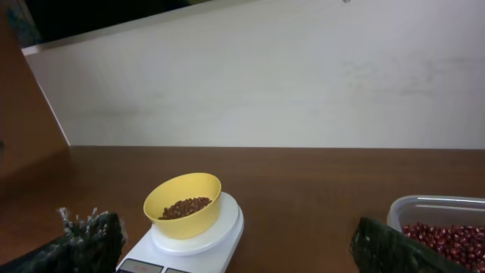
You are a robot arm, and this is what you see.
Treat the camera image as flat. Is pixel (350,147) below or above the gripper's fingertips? Above.
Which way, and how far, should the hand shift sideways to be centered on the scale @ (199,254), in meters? 0.058 metres to the left.
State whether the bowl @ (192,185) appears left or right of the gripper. Left.
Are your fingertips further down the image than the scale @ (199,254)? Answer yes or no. No.
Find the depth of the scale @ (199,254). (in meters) Approx. 0.340 metres.
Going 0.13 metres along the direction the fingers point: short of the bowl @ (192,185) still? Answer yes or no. Yes.
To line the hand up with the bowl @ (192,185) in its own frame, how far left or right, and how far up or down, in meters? 0.085 metres to the left; 0.186 metres down.
